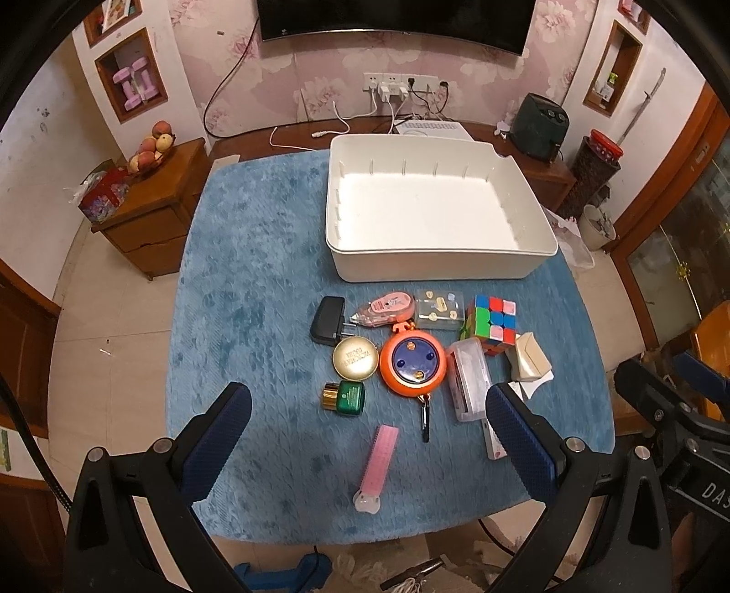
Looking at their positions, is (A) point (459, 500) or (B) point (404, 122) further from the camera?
(B) point (404, 122)

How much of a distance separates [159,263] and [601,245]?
2369 mm

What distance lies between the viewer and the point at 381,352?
340mm

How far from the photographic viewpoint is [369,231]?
0.41m

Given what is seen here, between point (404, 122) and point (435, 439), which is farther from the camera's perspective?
point (404, 122)

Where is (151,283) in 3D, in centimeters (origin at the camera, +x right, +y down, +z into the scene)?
(-109.2, -11.3, 112.1)

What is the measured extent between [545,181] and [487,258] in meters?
1.12

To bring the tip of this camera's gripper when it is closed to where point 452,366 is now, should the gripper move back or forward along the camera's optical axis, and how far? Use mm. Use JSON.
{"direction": "forward", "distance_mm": 165}

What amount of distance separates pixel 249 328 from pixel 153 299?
1158mm

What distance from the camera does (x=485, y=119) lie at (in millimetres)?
1116

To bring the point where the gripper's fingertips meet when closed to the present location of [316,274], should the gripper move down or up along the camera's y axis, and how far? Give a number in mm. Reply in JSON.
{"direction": "up", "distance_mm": 77}

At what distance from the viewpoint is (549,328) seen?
13.95 inches

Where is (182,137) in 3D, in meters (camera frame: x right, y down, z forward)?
(-0.802, -0.732, 0.868)

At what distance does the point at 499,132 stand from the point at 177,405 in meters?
1.57

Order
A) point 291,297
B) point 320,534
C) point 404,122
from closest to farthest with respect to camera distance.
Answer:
point 320,534, point 291,297, point 404,122

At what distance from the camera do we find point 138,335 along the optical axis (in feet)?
3.30

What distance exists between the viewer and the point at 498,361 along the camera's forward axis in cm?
33.5

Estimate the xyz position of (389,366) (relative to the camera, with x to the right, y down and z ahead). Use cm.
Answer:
(2.6, 6.7, 30.1)

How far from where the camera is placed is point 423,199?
0.45m

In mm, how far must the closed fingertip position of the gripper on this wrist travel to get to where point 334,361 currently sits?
196

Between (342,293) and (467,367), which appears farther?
(342,293)

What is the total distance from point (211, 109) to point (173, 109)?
0.621 ft

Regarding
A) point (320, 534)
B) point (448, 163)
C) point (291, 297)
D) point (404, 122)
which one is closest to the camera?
point (320, 534)

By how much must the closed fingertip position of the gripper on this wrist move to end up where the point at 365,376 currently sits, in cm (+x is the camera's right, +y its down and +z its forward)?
(0.0, 4.7, 18.4)

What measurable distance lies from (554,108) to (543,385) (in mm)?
1280

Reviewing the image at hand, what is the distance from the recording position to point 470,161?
0.44m

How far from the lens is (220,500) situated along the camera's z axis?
9.78 inches
